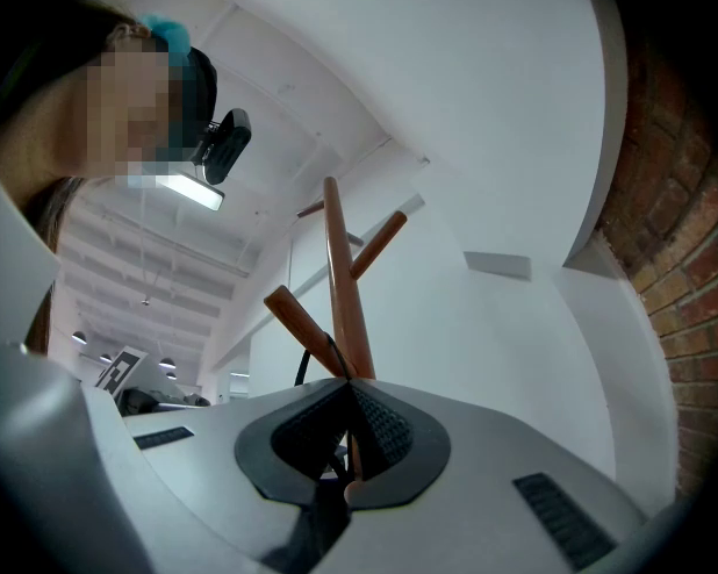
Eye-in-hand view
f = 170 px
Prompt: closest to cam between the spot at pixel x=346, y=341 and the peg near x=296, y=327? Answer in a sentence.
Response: Measured from the camera, the closer of the spot at pixel x=346, y=341 and the peg near x=296, y=327 is the peg near x=296, y=327.

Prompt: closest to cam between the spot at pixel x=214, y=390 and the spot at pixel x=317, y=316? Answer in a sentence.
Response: Of the two, the spot at pixel x=214, y=390 and the spot at pixel x=317, y=316, the one nearest the camera is the spot at pixel x=317, y=316.

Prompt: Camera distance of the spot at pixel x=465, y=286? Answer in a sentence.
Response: The distance from the camera to the spot at pixel x=465, y=286 is 604 mm.

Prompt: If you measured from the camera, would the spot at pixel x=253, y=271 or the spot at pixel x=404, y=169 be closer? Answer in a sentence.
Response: In this photo, of the spot at pixel x=253, y=271 and the spot at pixel x=404, y=169, the one closer to the camera is the spot at pixel x=404, y=169.

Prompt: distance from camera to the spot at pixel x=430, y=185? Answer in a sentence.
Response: The z-distance from the camera to the spot at pixel x=430, y=185 is 728 mm.

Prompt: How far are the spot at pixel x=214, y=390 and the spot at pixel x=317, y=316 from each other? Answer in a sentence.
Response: The distance from the spot at pixel x=214, y=390 to the spot at pixel x=317, y=316 is 4305 mm.

